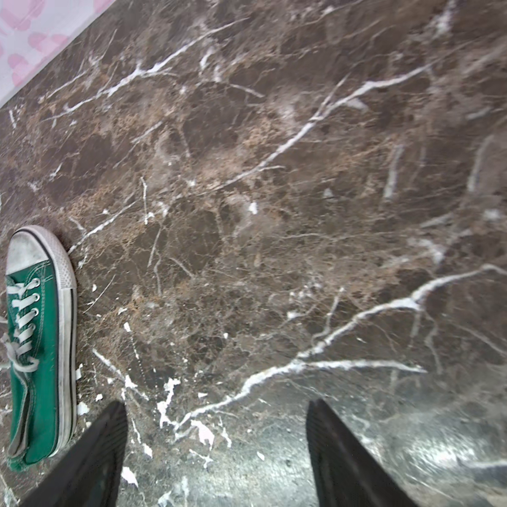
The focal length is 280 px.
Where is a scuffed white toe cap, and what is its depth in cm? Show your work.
Location: (26, 252)
Endpoints: (15, 233), (27, 266)
Size in the image = sqrt((27 - 15)^2 + (266 - 233)^2) = 35 px
Actual size: about 4.6 cm
Depth = focal length * actual size / size in the image = 280 * 4.6 / 35 = 36.8 cm
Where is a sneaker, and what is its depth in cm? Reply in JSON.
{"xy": [40, 280], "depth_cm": 34.6}
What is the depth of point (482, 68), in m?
0.21
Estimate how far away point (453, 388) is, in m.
0.20
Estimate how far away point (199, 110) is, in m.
0.32
